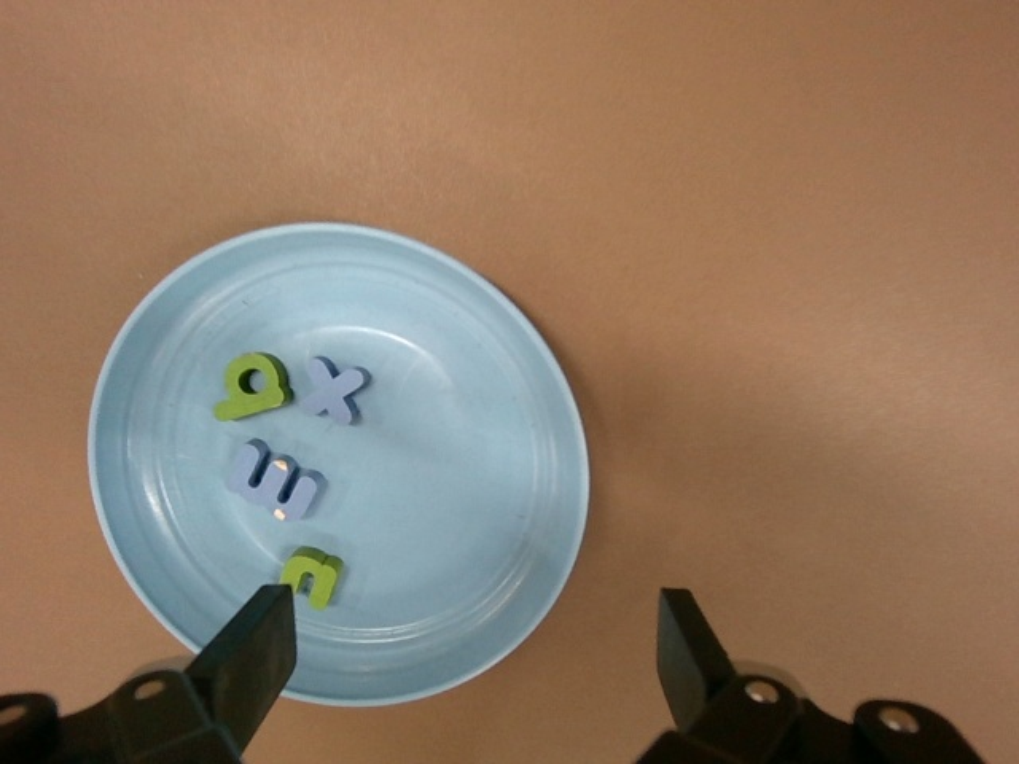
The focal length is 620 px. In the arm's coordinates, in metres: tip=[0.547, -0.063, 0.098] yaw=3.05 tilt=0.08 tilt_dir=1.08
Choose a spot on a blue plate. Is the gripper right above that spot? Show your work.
Blue plate: pixel (451, 505)
Going straight down, the gripper lands at: (497, 498)
Offset right in the image ≈ -0.020 m
Offset up in the image ≈ -0.003 m
Image right, in the arm's axes = (cos(yaw), sin(yaw)) = (cos(3.05), sin(3.05)) = (-0.996, 0.091)
Image up, in the arm's axes = (-sin(yaw), cos(yaw)) = (-0.091, -0.996)
Move = offset right × image right + offset up × image up = -0.020 × (-0.996, 0.091) + (-0.003) × (-0.091, -0.996) = (0.020, 0.001) m
New position = tip + move = (0.547, -0.063) + (0.020, 0.001) = (0.567, -0.062) m
Length of the move = √(0.020² + 0.001²) = 0.02002 m
Lined up (within 0.02 m)? 0.02002 ≥ 0.02, so no
